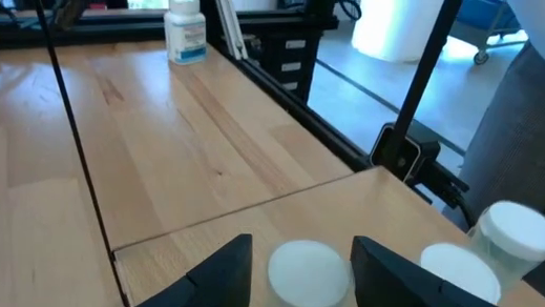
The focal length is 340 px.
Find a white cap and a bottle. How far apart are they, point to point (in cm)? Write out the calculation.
White cap: pixel (514, 225), depth: about 13.6 cm
Bottle: pixel (184, 19), depth: about 44.1 cm
Difference across the image: about 32.0 cm
Depth difference = 44.1 - 13.6 = 30.5 cm
Total distance = sqrt(difference across the image^2 + depth difference^2) = sqrt(32.0^2 + 30.5^2) = 44.2 cm
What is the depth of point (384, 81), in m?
2.81
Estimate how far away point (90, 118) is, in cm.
35.1
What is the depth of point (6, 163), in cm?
28.5
